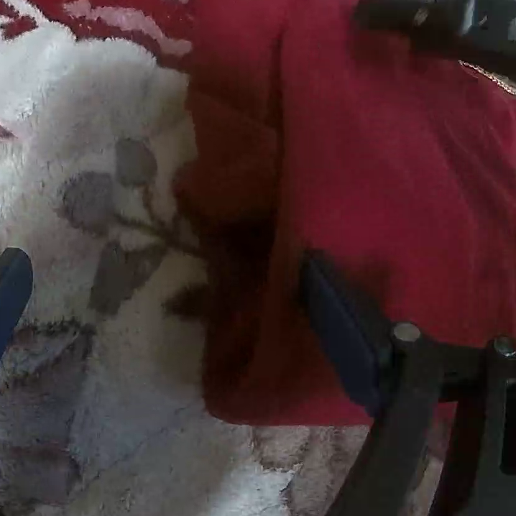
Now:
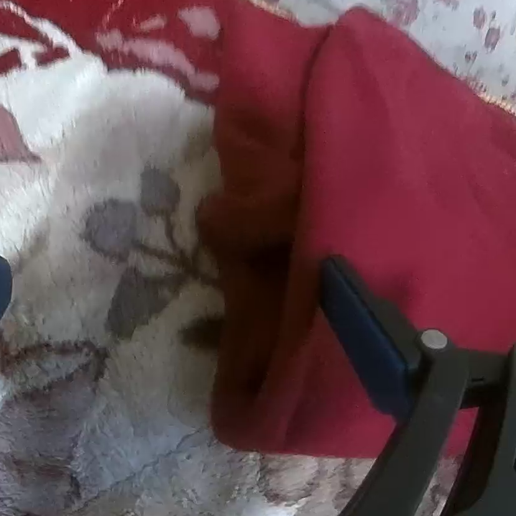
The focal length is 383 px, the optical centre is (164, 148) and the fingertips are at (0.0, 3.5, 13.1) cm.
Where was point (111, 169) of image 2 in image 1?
[85, 141]
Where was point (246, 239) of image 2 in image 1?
[225, 211]
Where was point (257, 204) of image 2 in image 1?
[234, 175]
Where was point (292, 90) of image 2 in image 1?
[264, 55]
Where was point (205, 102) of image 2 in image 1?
[177, 69]
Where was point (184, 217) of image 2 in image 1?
[161, 187]
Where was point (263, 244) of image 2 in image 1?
[244, 209]
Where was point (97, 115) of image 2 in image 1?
[68, 87]
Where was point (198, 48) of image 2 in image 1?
[167, 14]
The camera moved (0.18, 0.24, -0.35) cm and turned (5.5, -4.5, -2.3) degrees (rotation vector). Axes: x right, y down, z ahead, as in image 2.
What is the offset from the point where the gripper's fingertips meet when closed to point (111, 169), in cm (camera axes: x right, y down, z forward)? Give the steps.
Match in image 1: (85, 141)
Lens distortion: small
Corrected for the turn = (85, 141) rotated by (-5.5, 4.5, 2.3) degrees = (115, 175)
Disparity in y = 175 - 169 = 6 px, too small to triangulate
Depth by eye: about 15.7 cm
Right of the camera = (x - centre x) * depth / focal length = (111 - 164) * 15.7 / 383 = -2.2 cm
Down from the camera = (y - centre y) * depth / focal length = (169 - 148) * 15.7 / 383 = 0.9 cm
Offset = (right, down, depth) - fingertips = (-2.2, 0.9, 15.7) - (0.0, 3.5, 13.1) = (-2.2, -2.6, 2.6) cm
Between the fingers? no
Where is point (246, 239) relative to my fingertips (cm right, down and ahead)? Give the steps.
Match in image 1: (225, 211)
Lens distortion: too large to triangulate
Depth by eye: about 14.0 cm
Right of the camera = (x - centre x) * depth / focal length = (246 - 164) * 14.0 / 383 = 3.0 cm
Down from the camera = (y - centre y) * depth / focal length = (239 - 148) * 14.0 / 383 = 3.3 cm
Offset = (right, down, depth) - fingertips = (3.0, 3.3, 14.0) - (0.0, 3.5, 13.1) = (3.0, -0.2, 0.9) cm
Between the fingers? maybe
